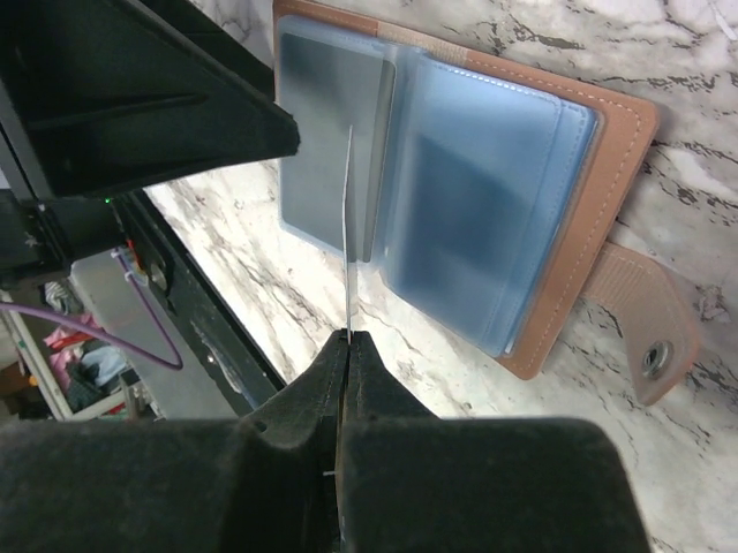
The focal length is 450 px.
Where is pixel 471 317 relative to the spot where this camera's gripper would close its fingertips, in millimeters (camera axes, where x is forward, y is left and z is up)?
(22, -43, 5)

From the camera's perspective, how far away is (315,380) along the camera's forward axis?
9.9 centimetres

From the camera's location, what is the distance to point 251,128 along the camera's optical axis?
0.507 ft

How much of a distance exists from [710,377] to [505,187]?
8.3 centimetres

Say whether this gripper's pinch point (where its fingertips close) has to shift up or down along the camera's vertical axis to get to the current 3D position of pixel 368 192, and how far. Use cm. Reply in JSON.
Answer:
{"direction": "up", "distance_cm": 5.5}

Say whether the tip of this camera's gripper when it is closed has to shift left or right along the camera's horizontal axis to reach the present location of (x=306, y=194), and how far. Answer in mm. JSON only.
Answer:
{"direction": "left", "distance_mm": 25}

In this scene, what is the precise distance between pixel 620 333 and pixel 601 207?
1.80 inches

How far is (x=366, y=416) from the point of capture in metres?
0.079

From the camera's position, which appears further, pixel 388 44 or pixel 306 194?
pixel 306 194

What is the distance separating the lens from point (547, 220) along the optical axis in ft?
0.447

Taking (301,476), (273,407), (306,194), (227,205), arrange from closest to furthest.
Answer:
(301,476) → (273,407) → (306,194) → (227,205)

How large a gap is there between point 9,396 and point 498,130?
254.3 centimetres

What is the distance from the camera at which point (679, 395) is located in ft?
0.463

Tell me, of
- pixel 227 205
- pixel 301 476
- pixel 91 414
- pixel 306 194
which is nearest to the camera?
pixel 301 476

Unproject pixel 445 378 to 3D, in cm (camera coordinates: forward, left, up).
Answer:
(21.8, -3.5, -4.8)

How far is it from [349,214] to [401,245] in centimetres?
2.9

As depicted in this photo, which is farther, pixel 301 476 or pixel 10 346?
pixel 10 346

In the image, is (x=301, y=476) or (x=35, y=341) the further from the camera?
(x=35, y=341)

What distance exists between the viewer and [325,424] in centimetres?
7.4

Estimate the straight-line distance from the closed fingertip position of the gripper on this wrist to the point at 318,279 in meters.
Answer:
0.119

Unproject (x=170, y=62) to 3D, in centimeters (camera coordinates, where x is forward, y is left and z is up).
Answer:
(13.5, 6.1, 6.5)

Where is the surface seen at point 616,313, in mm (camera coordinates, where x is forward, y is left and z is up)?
(143, -77, -11)

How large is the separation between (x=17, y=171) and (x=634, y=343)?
0.178 meters

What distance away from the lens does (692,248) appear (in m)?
0.122

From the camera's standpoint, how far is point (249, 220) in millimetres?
295

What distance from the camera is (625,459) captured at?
164 millimetres

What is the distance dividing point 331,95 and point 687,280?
137 millimetres
